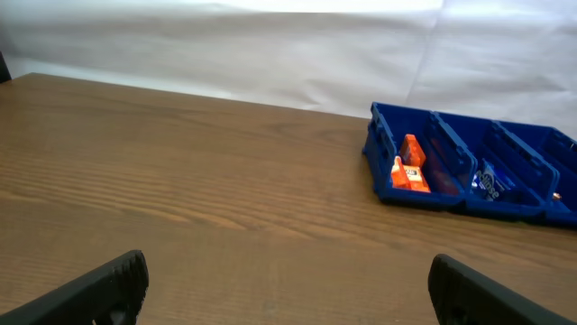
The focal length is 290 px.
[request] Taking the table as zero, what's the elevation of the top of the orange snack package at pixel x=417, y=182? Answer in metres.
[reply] 0.024 meters
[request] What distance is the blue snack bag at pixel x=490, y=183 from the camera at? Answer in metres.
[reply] 0.402 meters
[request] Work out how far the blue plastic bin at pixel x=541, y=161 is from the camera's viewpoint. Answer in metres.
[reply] 0.363 meters
